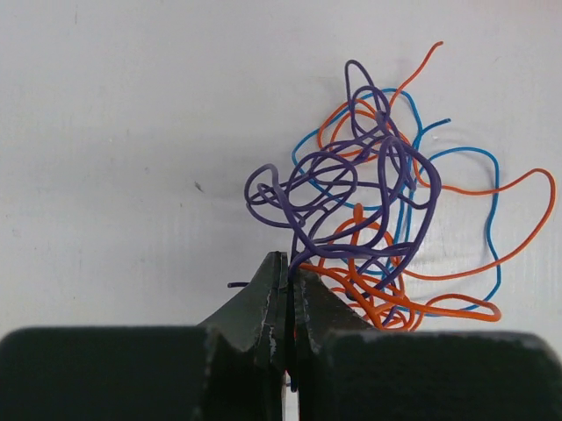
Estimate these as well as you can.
Distance of the spot at x=318, y=24 from the lens?
0.218 m
what is distance of the spot at x=340, y=59 to the camera
0.217 m
Under 0.057 m from the camera, the spot at x=348, y=325? True or false?
False
From where this photo was taken, how far away is the spot at x=171, y=176?
0.217 m
Depth to the spot at x=517, y=124, please.
0.213 m
For the log: distance between the spot at x=517, y=124 and the spot at x=558, y=202?
0.050 m
